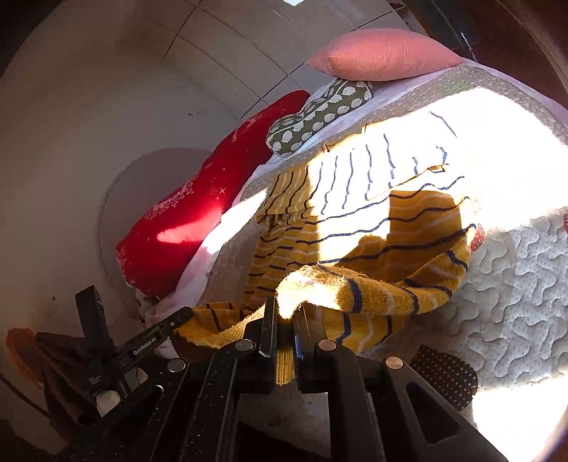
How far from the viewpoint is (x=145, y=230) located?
76.5 cm

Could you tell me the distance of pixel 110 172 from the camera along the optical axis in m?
1.212

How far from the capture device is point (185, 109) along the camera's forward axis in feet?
5.774

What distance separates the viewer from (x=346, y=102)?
542 millimetres

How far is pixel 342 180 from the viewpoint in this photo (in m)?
0.357

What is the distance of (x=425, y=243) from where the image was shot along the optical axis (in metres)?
0.185

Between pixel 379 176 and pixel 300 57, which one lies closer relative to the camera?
pixel 379 176

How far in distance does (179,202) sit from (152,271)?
28.6cm

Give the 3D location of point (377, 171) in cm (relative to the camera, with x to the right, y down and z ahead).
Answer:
(14.5, -10.9, 29.0)

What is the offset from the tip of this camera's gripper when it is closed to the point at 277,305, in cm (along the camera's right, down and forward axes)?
(-0.3, -0.3, -1.3)

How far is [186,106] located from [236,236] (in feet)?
6.586

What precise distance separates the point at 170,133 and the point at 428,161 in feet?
6.699

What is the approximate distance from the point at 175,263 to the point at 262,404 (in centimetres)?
69.6

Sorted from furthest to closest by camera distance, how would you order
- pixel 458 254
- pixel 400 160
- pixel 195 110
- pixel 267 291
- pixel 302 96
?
pixel 195 110
pixel 302 96
pixel 267 291
pixel 400 160
pixel 458 254

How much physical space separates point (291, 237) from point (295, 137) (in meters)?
0.430

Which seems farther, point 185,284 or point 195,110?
point 195,110

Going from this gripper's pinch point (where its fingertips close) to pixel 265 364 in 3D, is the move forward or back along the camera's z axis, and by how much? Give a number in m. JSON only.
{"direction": "back", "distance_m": 0.056}

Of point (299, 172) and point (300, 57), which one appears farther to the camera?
point (300, 57)

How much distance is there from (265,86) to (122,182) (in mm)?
1642

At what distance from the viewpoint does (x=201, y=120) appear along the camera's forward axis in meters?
1.877

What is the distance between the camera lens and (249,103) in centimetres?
204.2

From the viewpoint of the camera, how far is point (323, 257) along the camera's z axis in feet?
0.975

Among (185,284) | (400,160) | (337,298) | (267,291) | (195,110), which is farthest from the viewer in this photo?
(195,110)

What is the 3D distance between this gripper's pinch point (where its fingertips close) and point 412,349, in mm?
124

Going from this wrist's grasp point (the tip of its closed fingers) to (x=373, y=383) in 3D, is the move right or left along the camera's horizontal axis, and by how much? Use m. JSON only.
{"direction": "right", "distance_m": 0.033}

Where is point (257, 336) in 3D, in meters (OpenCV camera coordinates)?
(-0.010, 0.041, 0.091)

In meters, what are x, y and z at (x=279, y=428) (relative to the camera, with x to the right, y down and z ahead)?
(-0.001, 0.202, 0.177)
